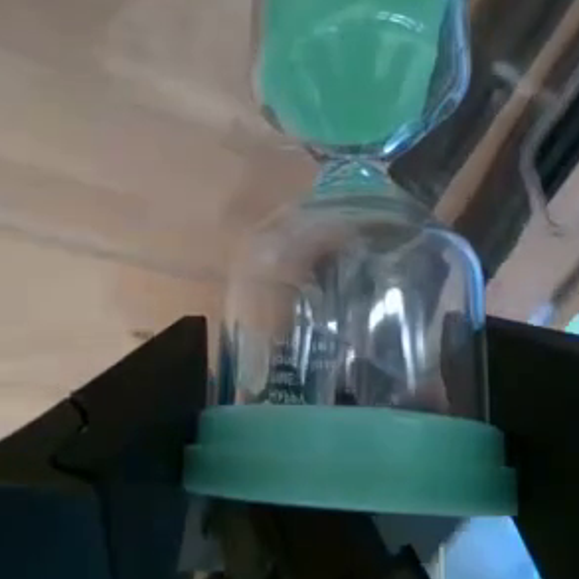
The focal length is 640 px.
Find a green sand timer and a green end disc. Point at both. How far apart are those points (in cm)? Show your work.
Green sand timer: pixel (354, 180), depth ≈ 9.4 cm
Green end disc: pixel (352, 463), depth ≈ 7.2 cm
Offset across the image ≈ 3.4 cm
Depth offset = 9.4 - 7.2 = 2.2 cm
Total distance = √(offset across the image² + depth offset²) = √(3.4² + 2.2²) = 4.0 cm
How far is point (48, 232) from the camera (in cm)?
22.4
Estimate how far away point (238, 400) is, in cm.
8.2
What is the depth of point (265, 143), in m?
0.23
